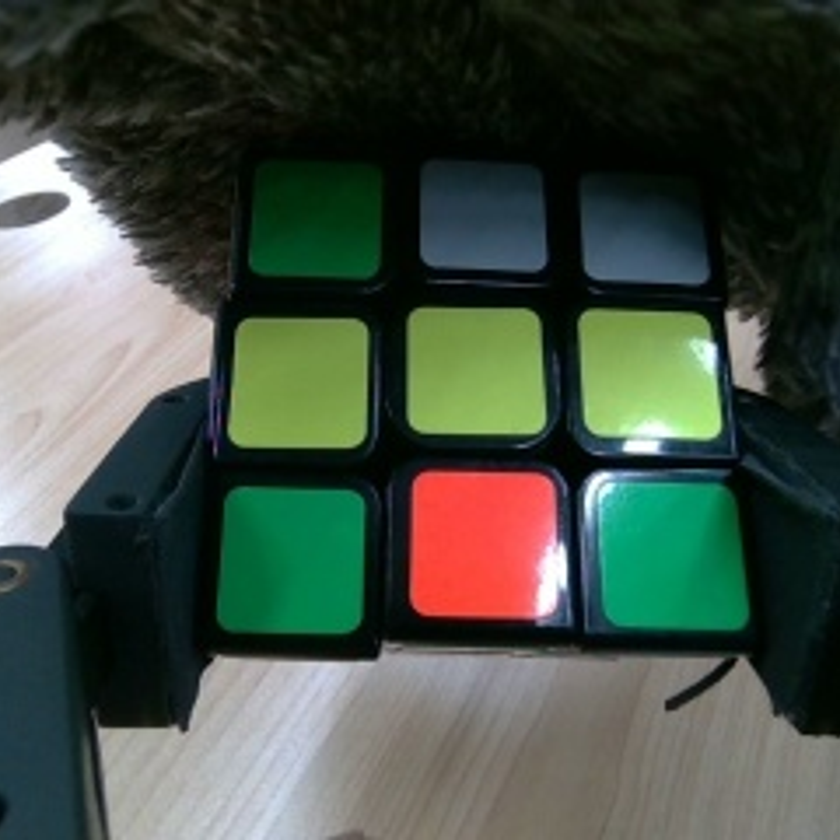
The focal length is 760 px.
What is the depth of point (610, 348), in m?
0.087
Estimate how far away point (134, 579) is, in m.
0.071
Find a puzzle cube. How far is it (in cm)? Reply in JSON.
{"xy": [481, 404], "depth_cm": 8.5}
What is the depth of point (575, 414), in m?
0.085
